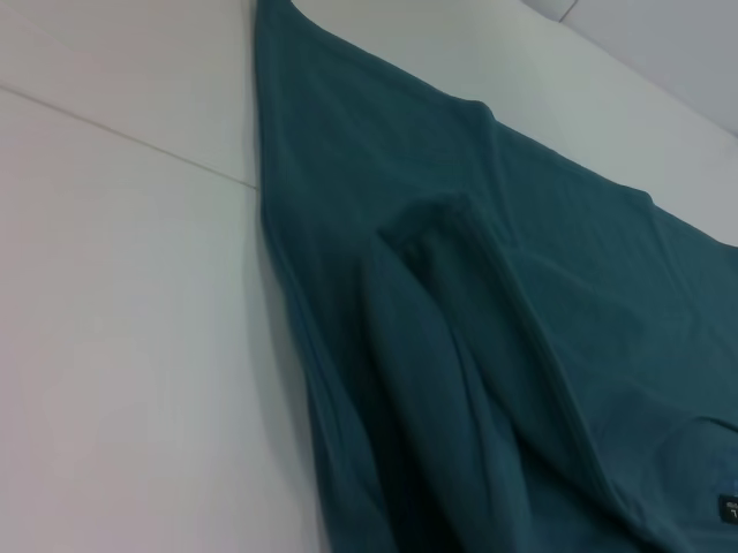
Under 20 cm from the camera, the loose ridge at (444, 236)? Reply YES or NO.
NO

closer to camera: the spot at (127, 497) or the spot at (518, 349)? Use a full sentence.
Between the spot at (127, 497) and the spot at (518, 349), the one more in the foreground is the spot at (127, 497).

Tell me the distance between the camera and the spot at (338, 348). Use a full sentence.
The depth of the spot at (338, 348) is 28.0 cm.

